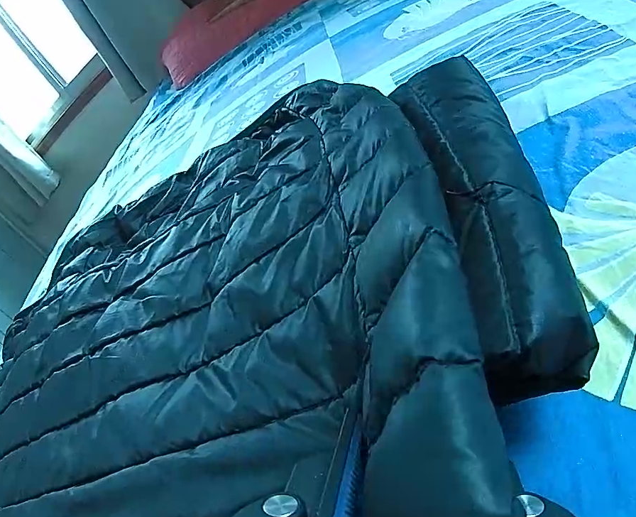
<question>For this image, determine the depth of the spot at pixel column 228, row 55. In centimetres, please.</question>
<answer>It's about 121.6 centimetres away.</answer>
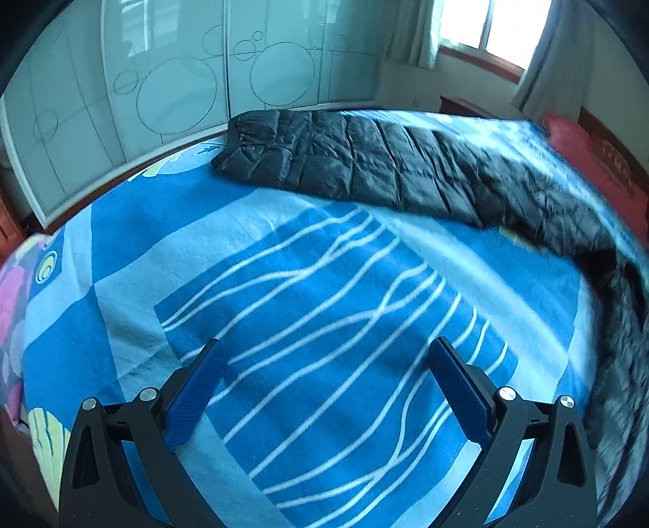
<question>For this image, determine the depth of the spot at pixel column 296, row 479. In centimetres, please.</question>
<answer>It's about 7.5 centimetres away.</answer>
